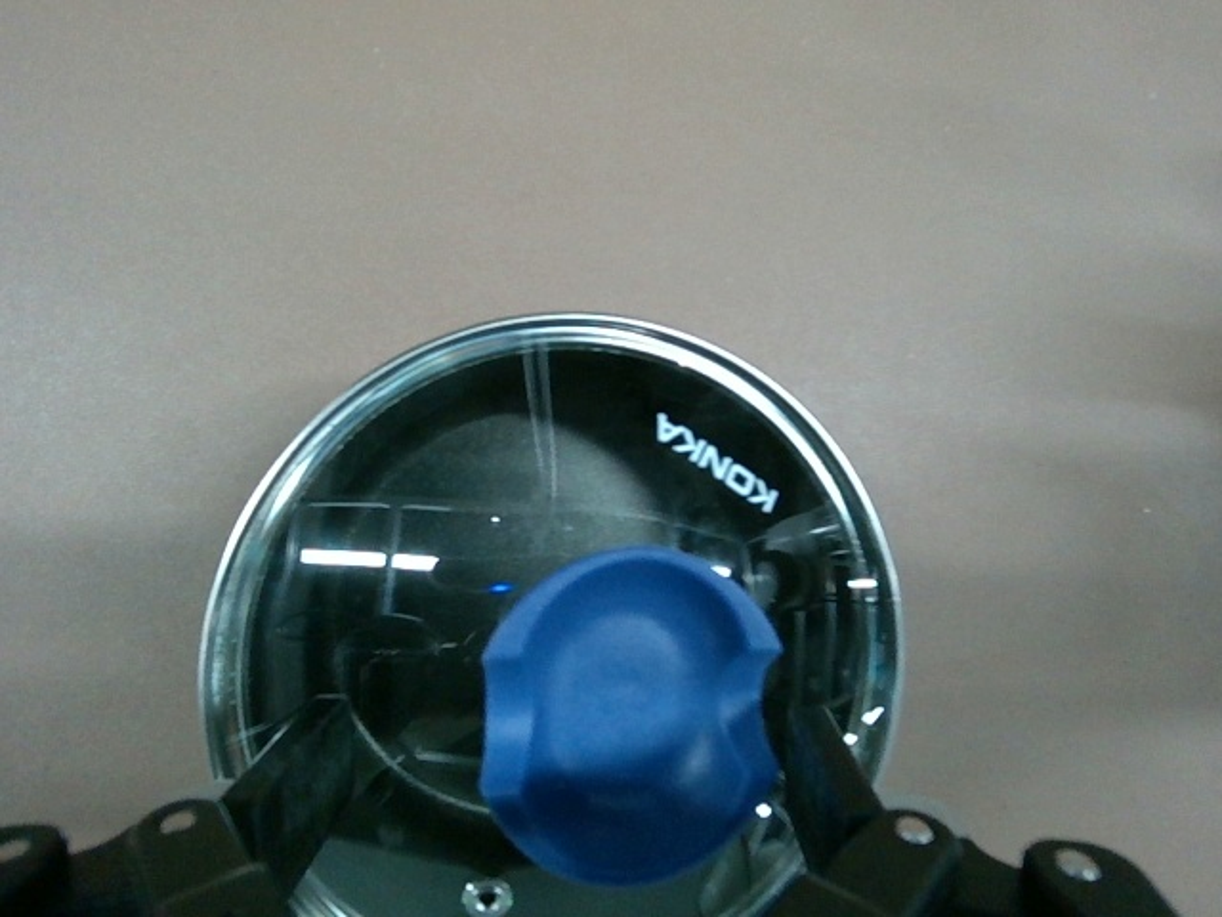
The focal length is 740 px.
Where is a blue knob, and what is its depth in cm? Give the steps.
Position in the image: (631, 759)
Edges: (486, 711), (760, 719)
Size in pixels = √((760 - 486)² + (719 - 711)²) = 274 px
Physical size ≈ 4.9 cm
Distance from the camera = focal length · physical size / size in pixels = 740 · 4.9 / 274 = 13.2 cm
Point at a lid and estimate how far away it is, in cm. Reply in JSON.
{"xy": [520, 447], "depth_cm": 19.9}
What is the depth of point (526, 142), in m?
0.27
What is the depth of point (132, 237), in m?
0.24
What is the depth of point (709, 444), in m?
0.17
